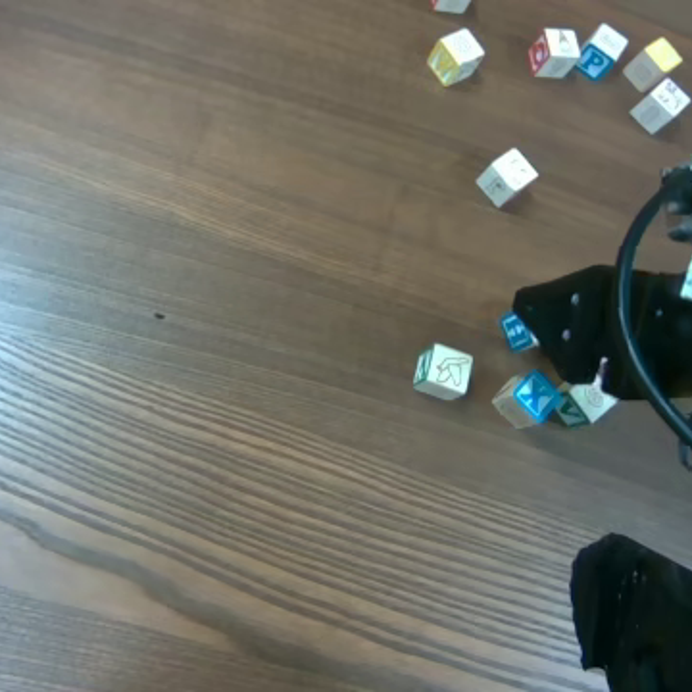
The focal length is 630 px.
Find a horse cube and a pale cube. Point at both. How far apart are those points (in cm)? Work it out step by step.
Horse cube: pixel (552, 50), depth ≈ 54.2 cm
Pale cube: pixel (510, 173), depth ≈ 49.8 cm
Offset across the image ≈ 13.2 cm
Depth offset = 54.2 - 49.8 = 4.4 cm
Total distance = sqrt(offset across the image^2 + depth offset^2) = sqrt(13.2^2 + 4.4^2) = 13.9 cm
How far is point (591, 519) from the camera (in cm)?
46.1
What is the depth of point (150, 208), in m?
0.465
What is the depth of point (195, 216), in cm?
47.0
